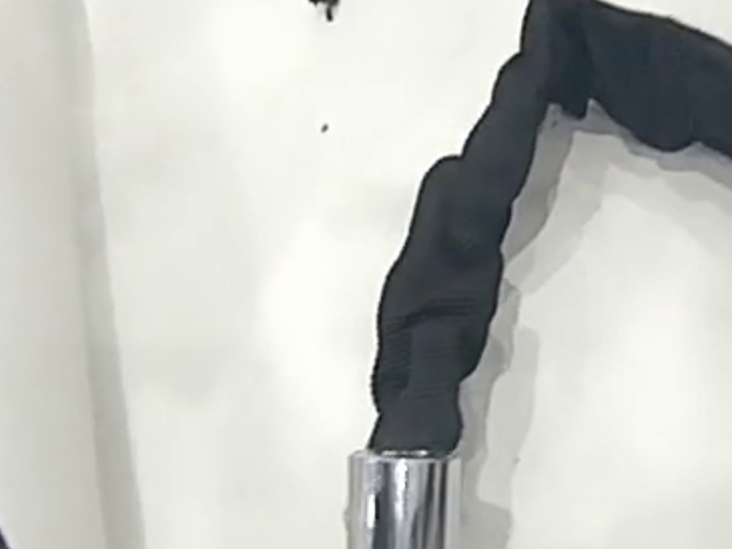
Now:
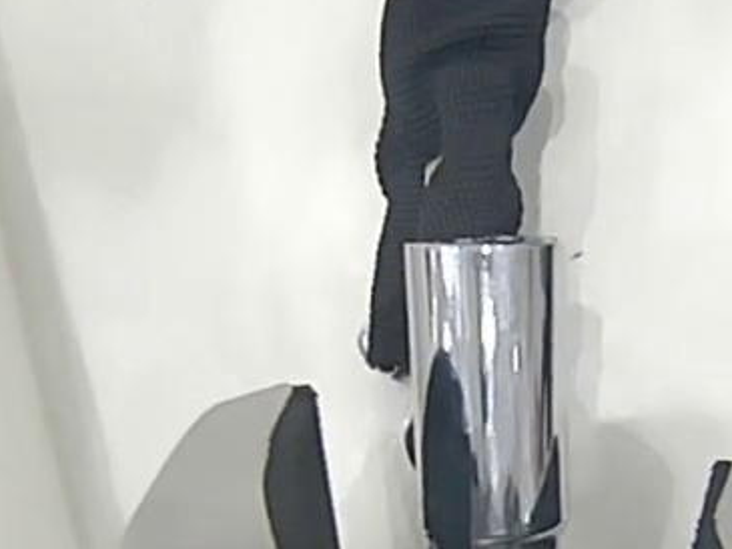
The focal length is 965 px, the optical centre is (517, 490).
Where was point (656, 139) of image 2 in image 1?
[580, 381]
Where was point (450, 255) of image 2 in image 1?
[377, 460]
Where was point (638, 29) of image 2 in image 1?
[572, 302]
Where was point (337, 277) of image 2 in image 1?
[337, 471]
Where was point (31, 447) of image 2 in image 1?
out of view
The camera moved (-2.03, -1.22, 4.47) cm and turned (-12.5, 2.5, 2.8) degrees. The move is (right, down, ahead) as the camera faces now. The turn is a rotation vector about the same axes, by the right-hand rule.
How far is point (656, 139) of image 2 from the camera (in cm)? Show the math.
Same point in image 1: (580, 381)
Lens distortion: small
Without the rotation = (580, 381) rotated by (12.5, -2.5, -2.8) degrees = (529, 157)
Parallax in x = 529 − 656 = -127 px
Pixels from centre = 529 − 517 = 12 px
Depth = (focal length × move right − pixels from centre × move ahead) / parallax = (965 × (-2.03) − 12 × 4.47) / (-127) = (-1958.95 − 53.64) / (-127) = -2012.59 / (-127) = 15.8 cm
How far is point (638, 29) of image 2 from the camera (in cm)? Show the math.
Same point in image 1: (572, 302)
Lens distortion: small
Without the rotation = (572, 302) rotated by (12.5, -2.5, -2.8) degrees = (517, 69)
Parallax in x = 517 − 638 = -121 px
Pixels from centre = 517 − 517 = 0 px
Depth = (focal length × move right − pixels from centre × move ahead) / parallax = (965 × (-2.03) − 0 × 4.47) / (-121) = (-1958.95 − 0) / (-121) = -1958.95 / (-121) = 16.2 cm
